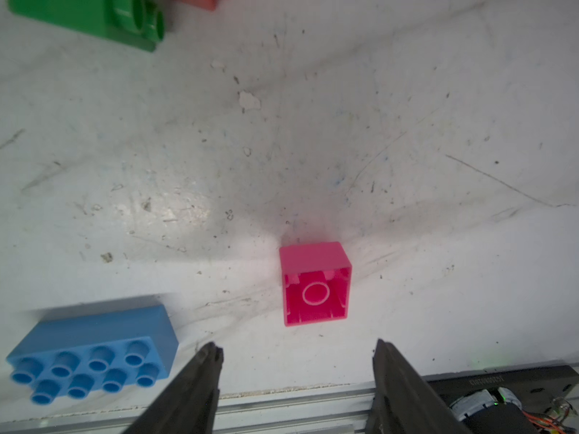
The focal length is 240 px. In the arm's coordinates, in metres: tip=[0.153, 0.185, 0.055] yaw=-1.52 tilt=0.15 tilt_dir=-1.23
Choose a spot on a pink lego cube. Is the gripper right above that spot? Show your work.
Pink lego cube: pixel (314, 285)
Going straight down, the gripper lands at: (294, 314)
Error right in the picture ~ 0.010 m
Error up in the picture ~ 0.011 m
Picture right, in the arm's axes = (cos(yaw), sin(yaw)) = (cos(-1.52), sin(-1.52)) = (0.051, -0.999)
Picture up, in the arm's axes = (-sin(yaw), cos(yaw)) = (0.999, 0.051)
Move = error right * picture right + error up * picture up = 0.010 * (0.051, -0.999) + 0.011 * (0.999, 0.051) = (0.011, -0.009) m
Goal = tip + move = (0.153, 0.185) + (0.011, -0.009) = (0.164, 0.176) m
Length of the move = sqrt(0.011**2 + (-0.009)**2) = 0.014 m
Lined up (within 0.02 m)? 0.014 < 0.02, so yes
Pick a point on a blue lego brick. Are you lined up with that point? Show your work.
Blue lego brick: pixel (93, 345)
Going straight down, the gripper lands at: (294, 314)
Error right in the picture ~ -0.095 m
Error up in the picture ~ -0.013 m
Picture right, in the arm's axes = (cos(yaw), sin(yaw)) = (cos(-1.52), sin(-1.52)) = (0.051, -0.999)
Picture up, in the arm's axes = (-sin(yaw), cos(yaw)) = (0.999, 0.051)
Move = error right * picture right + error up * picture up = -0.095 * (0.051, -0.999) + (-0.013) * (0.999, 0.051) = (-0.018, 0.094) m
Goal = tip + move = (0.153, 0.185) + (-0.018, 0.094) = (0.135, 0.279) m
Length of the move = sqrt((-0.018)**2 + 0.094**2) = 0.096 m
Lined up (within 0.02 m)? 0.096 >= 0.02, so no
